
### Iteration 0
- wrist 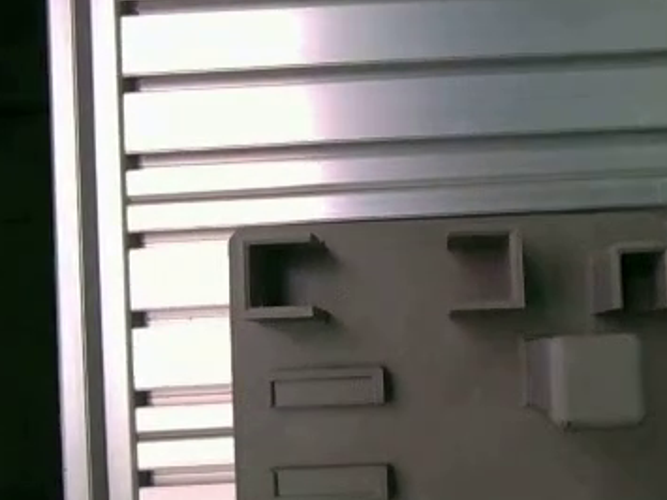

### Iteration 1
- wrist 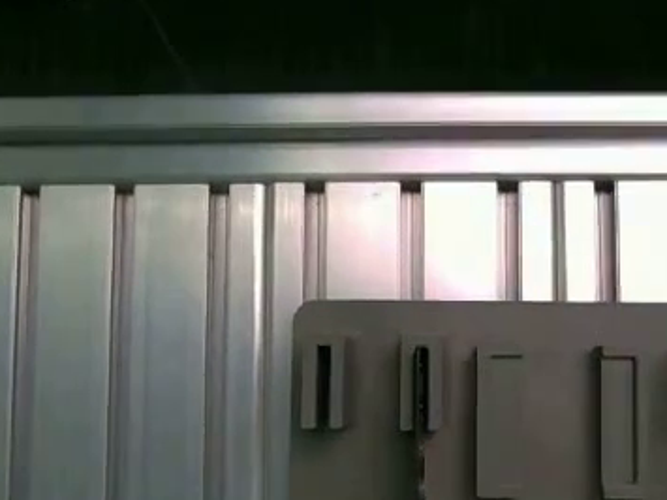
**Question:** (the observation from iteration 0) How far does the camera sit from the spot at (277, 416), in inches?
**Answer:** 14.4in.

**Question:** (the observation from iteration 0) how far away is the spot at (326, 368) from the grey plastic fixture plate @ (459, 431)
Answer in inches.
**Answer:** 2.8in.

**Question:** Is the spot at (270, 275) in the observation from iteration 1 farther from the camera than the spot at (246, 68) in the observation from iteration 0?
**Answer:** No.

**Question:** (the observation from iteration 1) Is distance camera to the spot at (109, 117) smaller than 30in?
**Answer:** Yes.

